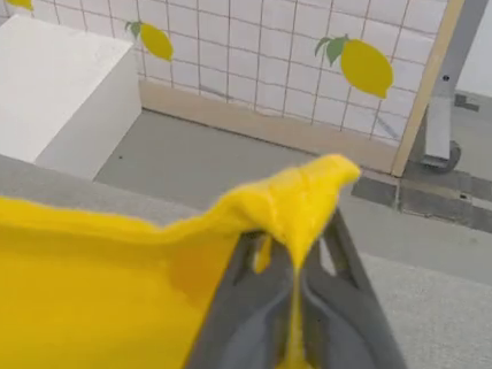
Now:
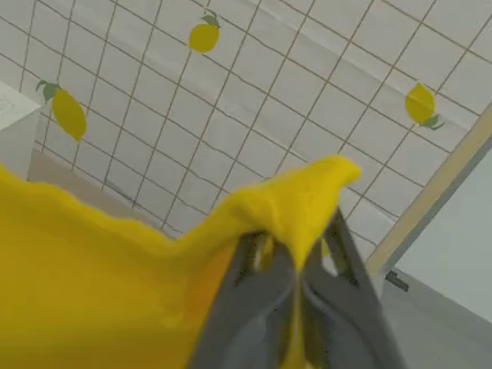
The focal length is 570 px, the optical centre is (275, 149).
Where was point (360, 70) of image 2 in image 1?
out of view
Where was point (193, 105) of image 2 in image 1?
out of view
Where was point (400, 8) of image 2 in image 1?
out of view
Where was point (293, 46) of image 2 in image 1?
out of view
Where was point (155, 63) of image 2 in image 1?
out of view
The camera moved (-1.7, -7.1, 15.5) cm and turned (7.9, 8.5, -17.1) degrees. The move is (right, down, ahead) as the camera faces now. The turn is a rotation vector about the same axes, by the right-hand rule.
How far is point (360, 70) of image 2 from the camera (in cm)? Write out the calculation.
In image 1: out of view, so can't triangulate
Depth ≈ 56.8 cm
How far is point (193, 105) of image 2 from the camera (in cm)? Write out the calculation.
In image 1: out of view, so can't triangulate
Depth ≈ 64.5 cm
